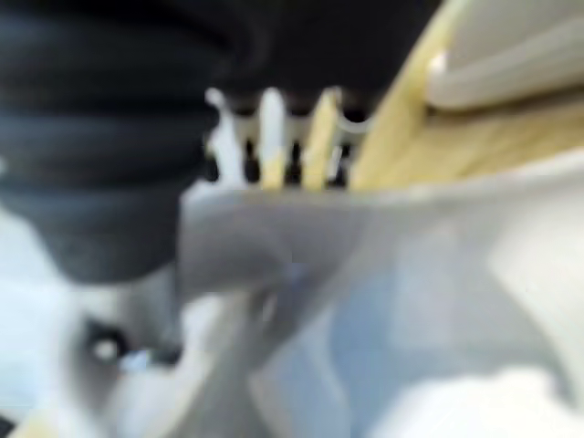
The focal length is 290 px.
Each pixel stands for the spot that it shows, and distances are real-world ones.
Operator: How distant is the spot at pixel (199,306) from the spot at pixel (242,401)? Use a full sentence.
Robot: A string stretched from the spot at pixel (242,401) to the spot at pixel (199,306) would measure 2.4 in.
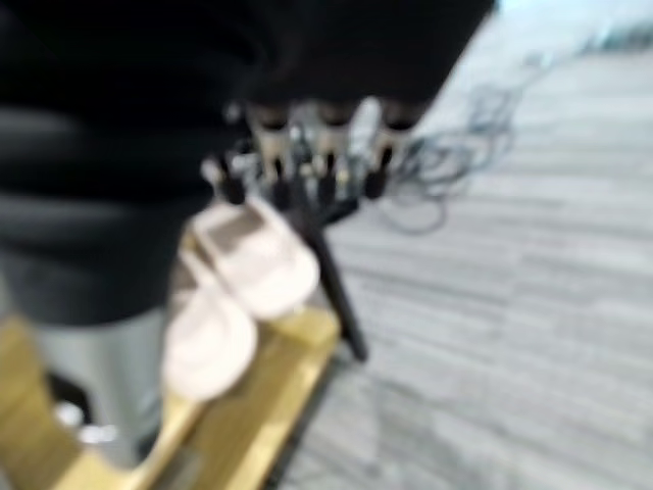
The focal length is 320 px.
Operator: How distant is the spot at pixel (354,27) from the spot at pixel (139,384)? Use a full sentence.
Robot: A string stretched from the spot at pixel (139,384) to the spot at pixel (354,27) would measure 4.3 in.
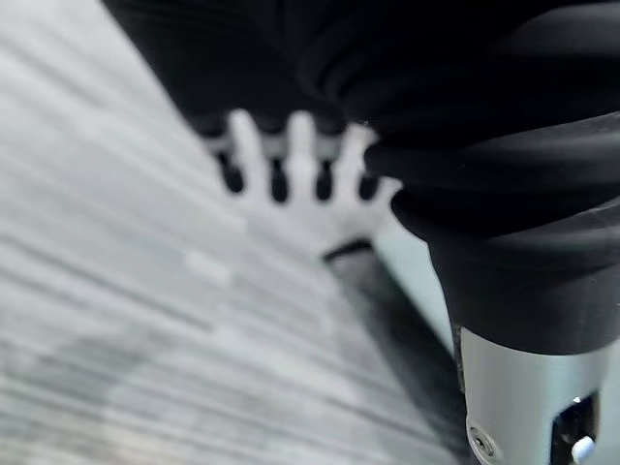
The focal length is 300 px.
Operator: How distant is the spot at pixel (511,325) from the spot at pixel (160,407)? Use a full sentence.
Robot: A string stretched from the spot at pixel (160,407) to the spot at pixel (511,325) would measure 13.8 in.
